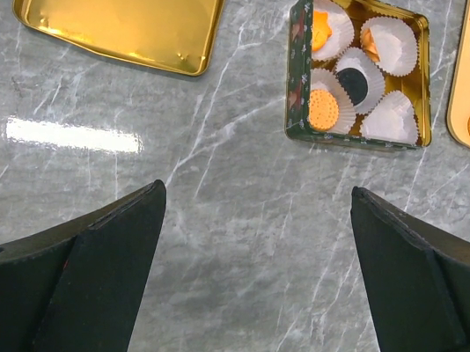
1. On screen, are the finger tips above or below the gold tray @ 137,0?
below
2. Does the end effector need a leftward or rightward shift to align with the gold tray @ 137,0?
left
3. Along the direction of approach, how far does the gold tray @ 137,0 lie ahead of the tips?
about 25.5 cm
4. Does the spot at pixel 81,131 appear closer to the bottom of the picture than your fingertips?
no
